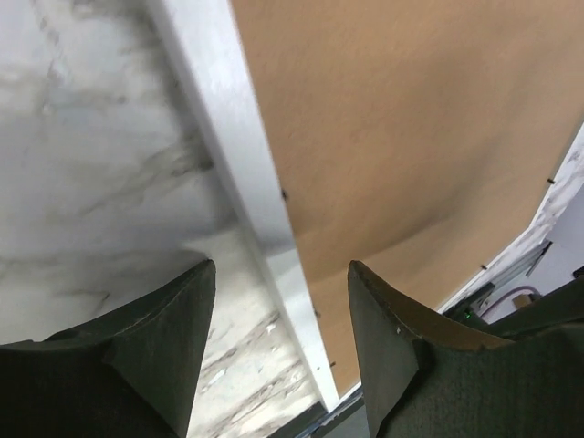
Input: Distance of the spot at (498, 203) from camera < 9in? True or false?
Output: False
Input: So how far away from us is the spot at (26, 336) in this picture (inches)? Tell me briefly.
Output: The camera sees the spot at (26, 336) at a depth of 4.7in.
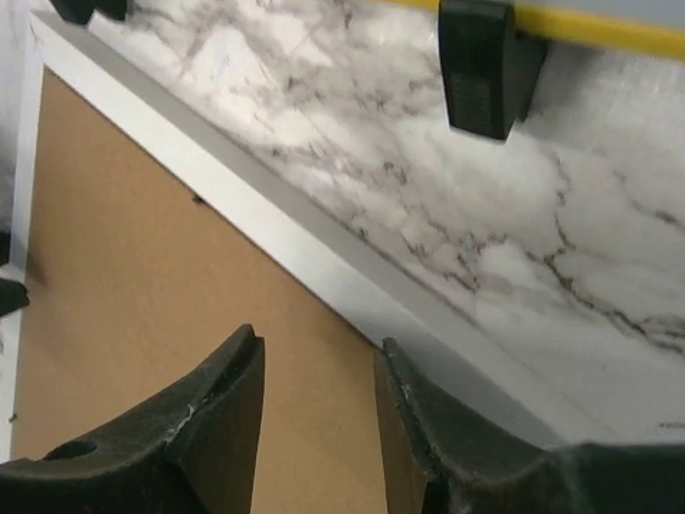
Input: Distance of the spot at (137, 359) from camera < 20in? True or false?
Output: True
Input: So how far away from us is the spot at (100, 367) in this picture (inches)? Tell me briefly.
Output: The camera sees the spot at (100, 367) at a depth of 9.9in.
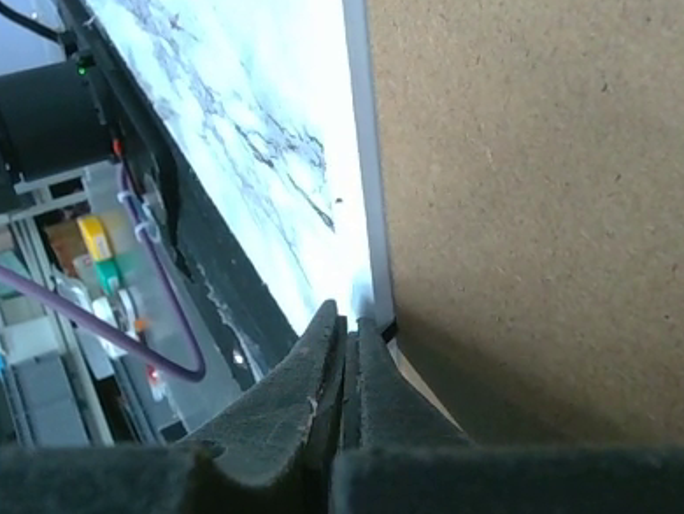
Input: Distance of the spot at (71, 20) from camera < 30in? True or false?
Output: True
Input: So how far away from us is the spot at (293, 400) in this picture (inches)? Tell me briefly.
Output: The camera sees the spot at (293, 400) at a depth of 3.8in.
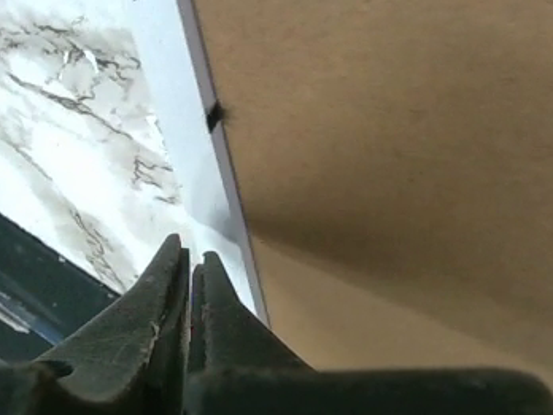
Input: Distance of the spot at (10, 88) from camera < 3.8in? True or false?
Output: False
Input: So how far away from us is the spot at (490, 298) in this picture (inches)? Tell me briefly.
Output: The camera sees the spot at (490, 298) at a depth of 5.4in.
